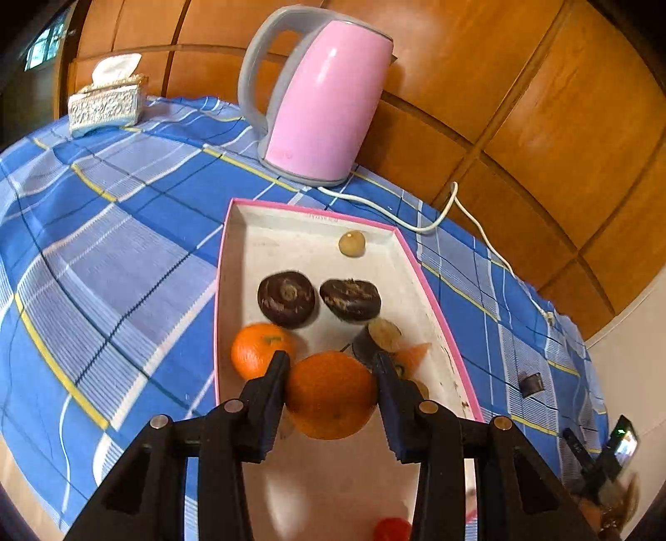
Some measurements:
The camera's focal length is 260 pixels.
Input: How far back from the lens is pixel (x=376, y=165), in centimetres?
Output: 46.5 centimetres
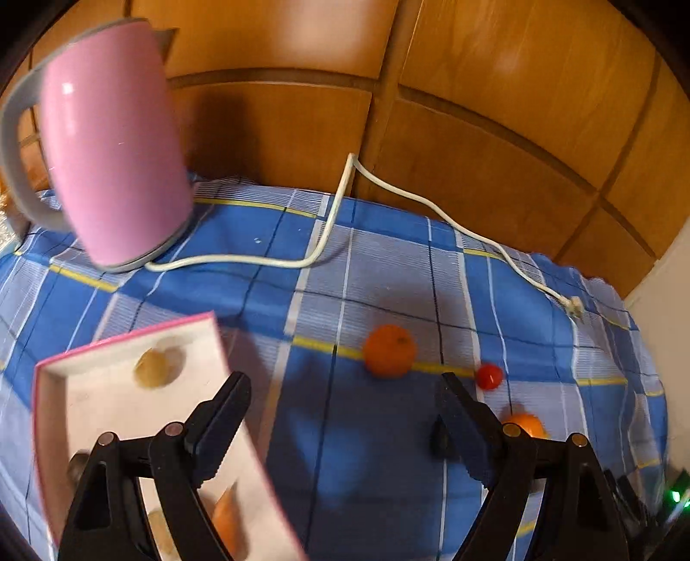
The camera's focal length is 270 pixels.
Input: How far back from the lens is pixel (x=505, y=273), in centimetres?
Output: 28.6 centimetres
